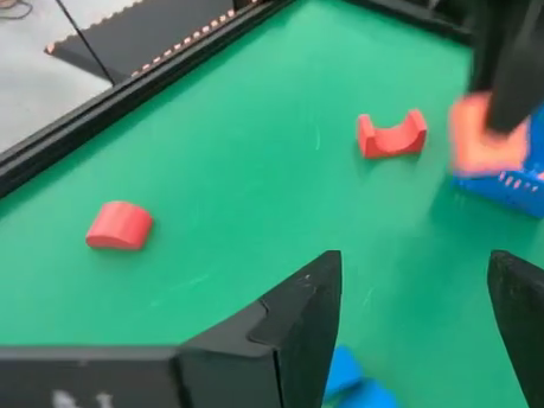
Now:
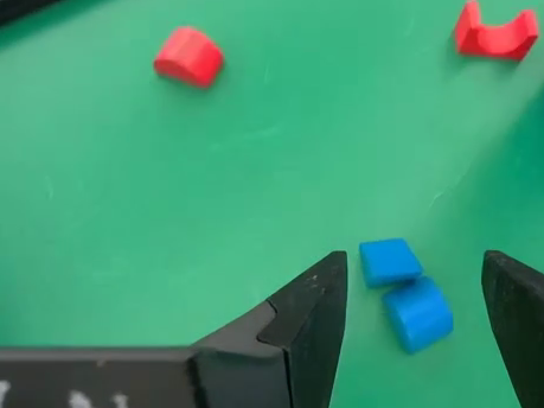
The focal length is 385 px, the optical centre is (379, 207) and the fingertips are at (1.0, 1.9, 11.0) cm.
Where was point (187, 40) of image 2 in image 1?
[114, 214]
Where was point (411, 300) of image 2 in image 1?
[360, 405]
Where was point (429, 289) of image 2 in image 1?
[374, 389]
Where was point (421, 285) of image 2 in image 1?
[365, 387]
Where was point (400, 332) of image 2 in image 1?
out of view
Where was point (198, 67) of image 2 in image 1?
[128, 233]
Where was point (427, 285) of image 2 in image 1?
[370, 385]
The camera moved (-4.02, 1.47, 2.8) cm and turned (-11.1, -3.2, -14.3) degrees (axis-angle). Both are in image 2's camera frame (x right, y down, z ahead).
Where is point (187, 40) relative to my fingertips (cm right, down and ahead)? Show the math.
In image 1: (114, 214)
Lens distortion: small
With the camera's turn undone = (114, 214) rotated by (11.1, 3.2, 14.3) degrees = (152, 77)
Parallax in y = 77 - 40 = 37 px
Pixels from centre = 77 - 207 = -130 px
Depth = (focal length * move down - pixels from centre * move ahead) / parallax = (385 * 1.47 - (-130) * 2.8) / 37 = (565.95 - (-364)) / 37 = 929.95 / 37 = 25.1 cm
Right of the camera ≈ -12.7 cm
Down from the camera ≈ -11.0 cm
From the fingertips = (right, down, depth) - fingertips = (-12.7, -11.0, 25.1) - (1.0, 1.9, 11.0) = (-13.7, -12.9, 14.1) cm
Between the fingers? no
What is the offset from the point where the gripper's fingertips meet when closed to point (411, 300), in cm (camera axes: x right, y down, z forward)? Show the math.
In image 1: (360, 405)
Lens distortion: small
With the camera's turn undone = (360, 405) rotated by (11.1, 3.2, 14.3) degrees = (346, 311)
Parallax in x = 346 - 411 = -65 px
Pixels from centre = 346 - 379 = -33 px
Depth = (focal length * move right - pixels from centre * move ahead) / parallax = (385 * (-4.02) - (-33) * 2.8) / (-65) = (-1547.7 - (-92.4)) / (-65) = -1455.3 / (-65) = 22.4 cm
Right of the camera = (x - centre x) * depth / focal length = (411 - 379) * 22.4 / 385 = 1.9 cm
Down from the camera = (y - centre y) * depth / focal length = (300 - 207) * 22.4 / 385 = 5.4 cm
From the fingertips = (right, down, depth) - fingertips = (1.9, 5.4, 22.4) - (1.0, 1.9, 11.0) = (0.9, 3.5, 11.4) cm
Between the fingers? no
